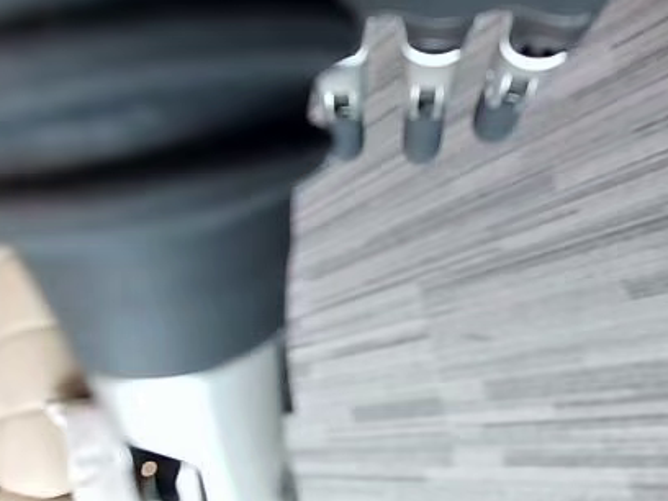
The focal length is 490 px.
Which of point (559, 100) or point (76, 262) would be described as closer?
point (76, 262)

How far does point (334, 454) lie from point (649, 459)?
56.5 cm

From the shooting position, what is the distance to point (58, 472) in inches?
44.87

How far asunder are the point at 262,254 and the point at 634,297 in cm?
63.8

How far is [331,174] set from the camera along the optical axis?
3.234 feet

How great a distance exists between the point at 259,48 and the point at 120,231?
0.036 m

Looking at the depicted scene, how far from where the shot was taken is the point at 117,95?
67mm

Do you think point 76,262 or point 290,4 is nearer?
point 290,4

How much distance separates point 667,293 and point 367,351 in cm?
49.3

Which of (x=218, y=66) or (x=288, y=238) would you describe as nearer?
(x=218, y=66)

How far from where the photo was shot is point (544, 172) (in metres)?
0.682

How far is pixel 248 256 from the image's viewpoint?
0.312 feet

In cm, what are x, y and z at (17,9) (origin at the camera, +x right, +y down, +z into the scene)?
(-5.4, -4.1, 8.7)

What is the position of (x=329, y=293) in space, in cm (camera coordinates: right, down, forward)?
(-0.8, 8.7, 98.9)

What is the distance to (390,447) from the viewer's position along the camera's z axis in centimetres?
87.6

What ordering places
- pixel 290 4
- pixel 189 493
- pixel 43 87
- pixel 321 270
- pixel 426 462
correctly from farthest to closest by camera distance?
pixel 321 270 → pixel 426 462 → pixel 189 493 → pixel 43 87 → pixel 290 4

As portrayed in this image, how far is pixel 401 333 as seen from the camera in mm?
861

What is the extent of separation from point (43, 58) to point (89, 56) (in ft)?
0.089

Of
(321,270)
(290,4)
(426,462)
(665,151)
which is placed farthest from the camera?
(321,270)

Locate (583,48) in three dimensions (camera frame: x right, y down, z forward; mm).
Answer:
(323, -261, 644)

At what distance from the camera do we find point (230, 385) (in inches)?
4.53

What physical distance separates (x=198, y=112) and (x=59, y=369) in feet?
4.361

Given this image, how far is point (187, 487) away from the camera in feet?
0.603
